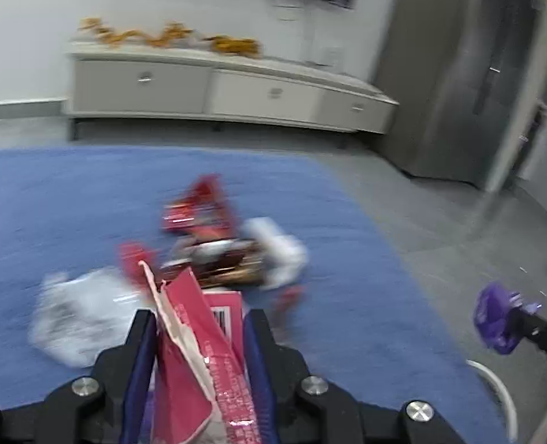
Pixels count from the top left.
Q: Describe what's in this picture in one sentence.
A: A gripper holds a torn pink wrapper in front of a pile of crumpled wrappers, with a low drawer unit against the wall behind.
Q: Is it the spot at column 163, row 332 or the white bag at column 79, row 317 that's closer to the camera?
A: the spot at column 163, row 332
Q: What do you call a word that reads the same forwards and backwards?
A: A palindrome
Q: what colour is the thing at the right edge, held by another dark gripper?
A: Purple
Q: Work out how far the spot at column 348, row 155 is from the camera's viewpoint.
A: 209.6 cm
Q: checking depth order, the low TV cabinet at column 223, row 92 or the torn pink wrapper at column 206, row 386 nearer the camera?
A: the torn pink wrapper
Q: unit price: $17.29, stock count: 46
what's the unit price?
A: $17.29
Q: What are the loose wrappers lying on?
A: A blue cloth-like surface
